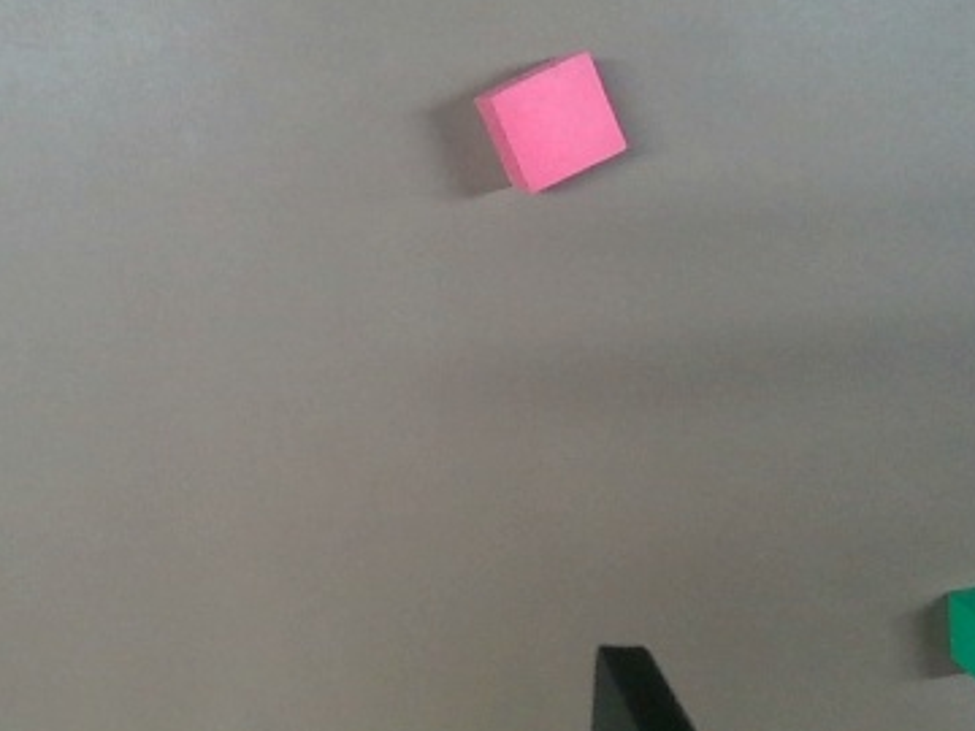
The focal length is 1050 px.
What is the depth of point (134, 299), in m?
0.65
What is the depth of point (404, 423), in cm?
67.1
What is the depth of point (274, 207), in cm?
64.4
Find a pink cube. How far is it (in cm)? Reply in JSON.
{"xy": [551, 120], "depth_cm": 57.8}
